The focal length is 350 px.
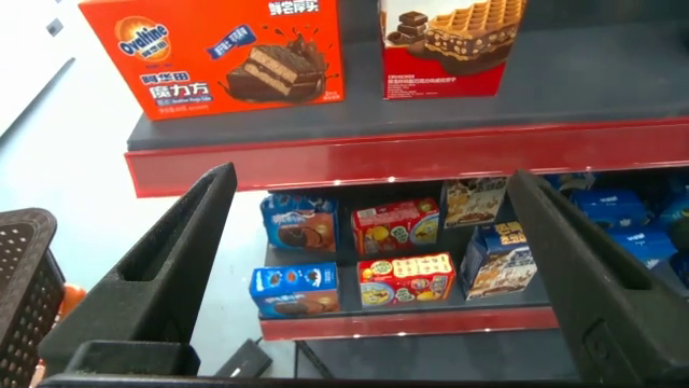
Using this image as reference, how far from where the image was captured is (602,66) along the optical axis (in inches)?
12.41

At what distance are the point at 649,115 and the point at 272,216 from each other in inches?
19.42

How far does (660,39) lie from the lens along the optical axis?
1.116 feet

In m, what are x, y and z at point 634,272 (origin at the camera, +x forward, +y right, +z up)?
(0.083, 0.069, -0.017)

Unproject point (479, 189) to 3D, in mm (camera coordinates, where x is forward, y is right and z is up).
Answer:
(584, 226, 16)

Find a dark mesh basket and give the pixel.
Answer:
[22, 291]

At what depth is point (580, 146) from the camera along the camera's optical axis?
10.94 inches

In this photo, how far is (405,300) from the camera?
0.55 metres

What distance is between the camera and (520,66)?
320 mm

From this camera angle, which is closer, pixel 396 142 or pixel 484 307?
pixel 396 142

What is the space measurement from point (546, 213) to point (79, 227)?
172.1 cm

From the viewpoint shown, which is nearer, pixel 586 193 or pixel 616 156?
pixel 616 156

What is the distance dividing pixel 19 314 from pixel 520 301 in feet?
1.96

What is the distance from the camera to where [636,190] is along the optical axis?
0.58 meters

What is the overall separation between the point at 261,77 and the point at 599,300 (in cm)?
25.3

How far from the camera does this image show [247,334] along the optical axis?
104.0 cm

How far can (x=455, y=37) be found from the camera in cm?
25.1

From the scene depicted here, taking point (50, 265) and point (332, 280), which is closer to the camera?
point (50, 265)
